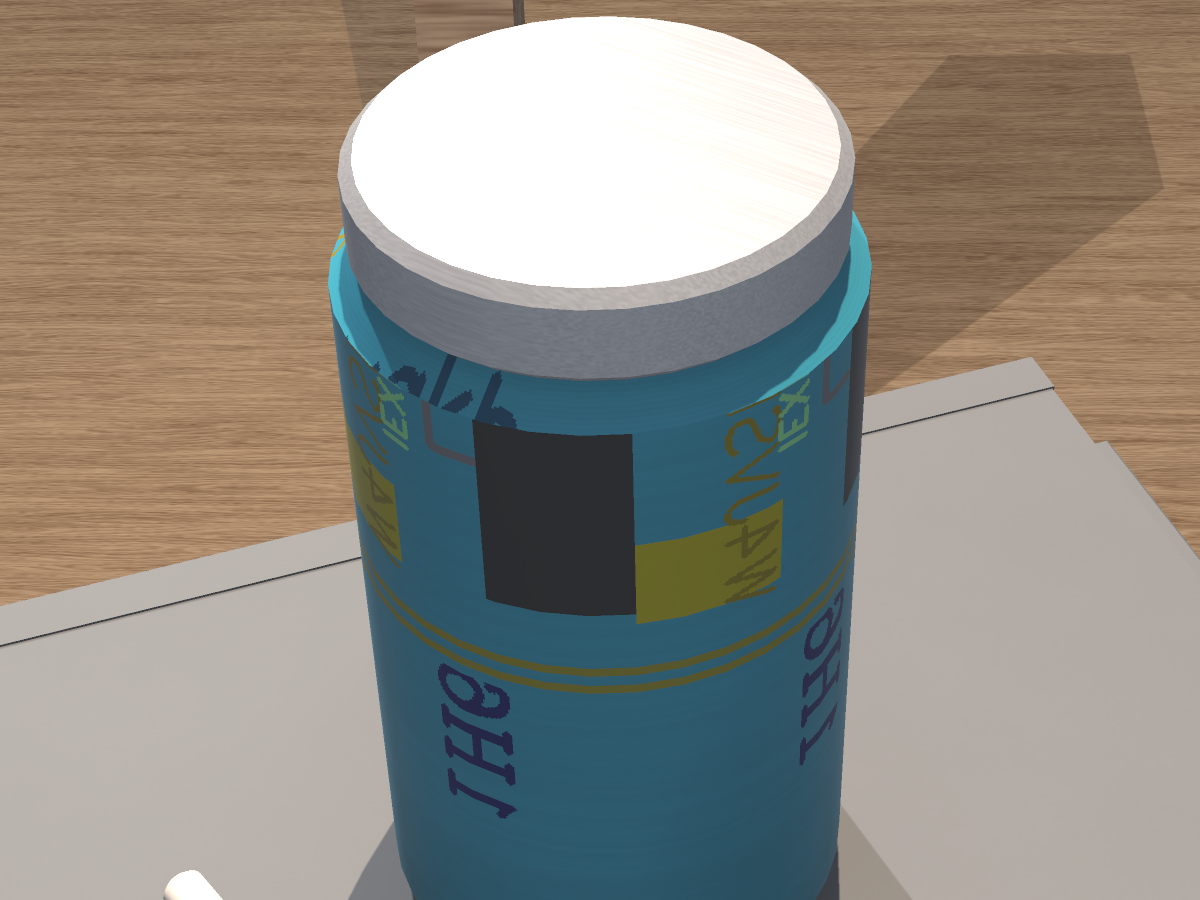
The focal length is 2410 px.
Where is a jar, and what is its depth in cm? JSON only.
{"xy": [606, 459], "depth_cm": 31.5}
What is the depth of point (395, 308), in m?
0.318
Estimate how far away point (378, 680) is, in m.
0.381
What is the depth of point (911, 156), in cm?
293.4
